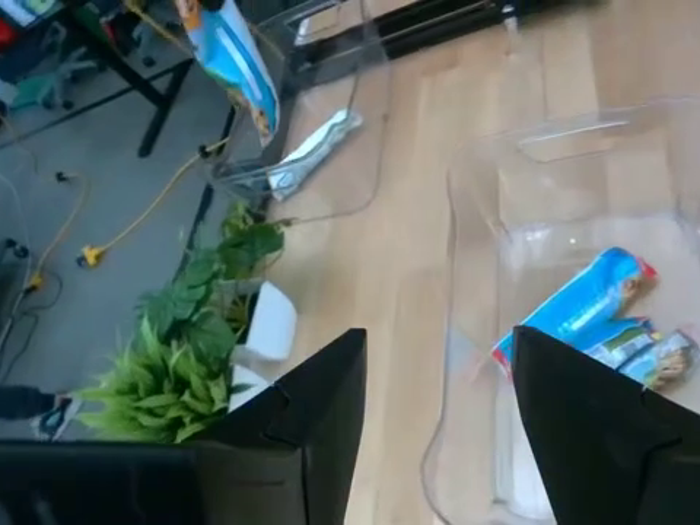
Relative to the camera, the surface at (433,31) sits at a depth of 59.2 cm.
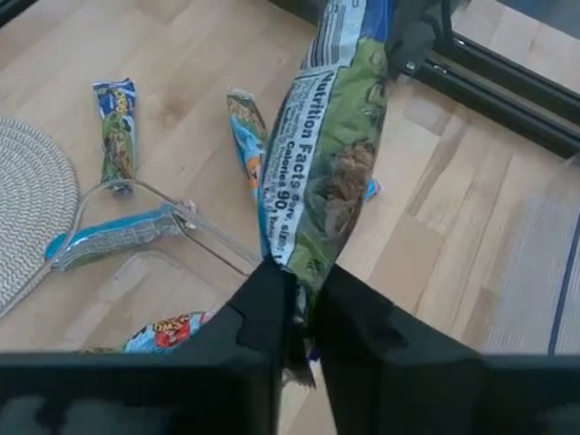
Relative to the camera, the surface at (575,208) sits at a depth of 41.6 cm.
